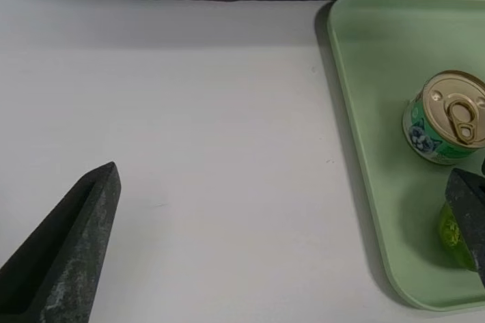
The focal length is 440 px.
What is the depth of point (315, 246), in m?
0.301
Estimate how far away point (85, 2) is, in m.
0.340
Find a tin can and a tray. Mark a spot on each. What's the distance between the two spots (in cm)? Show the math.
Tin can: pixel (453, 116), depth ~ 31.8 cm
Tray: pixel (404, 37), depth ~ 38.4 cm
Offset across the image ~ 8.1 cm
Depth offset = 38.4 - 31.8 = 6.6 cm
Straight-line distance = sqrt(offset across the image**2 + depth offset**2) = sqrt(8.1**2 + 6.6**2) = 10.4 cm
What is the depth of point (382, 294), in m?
0.298
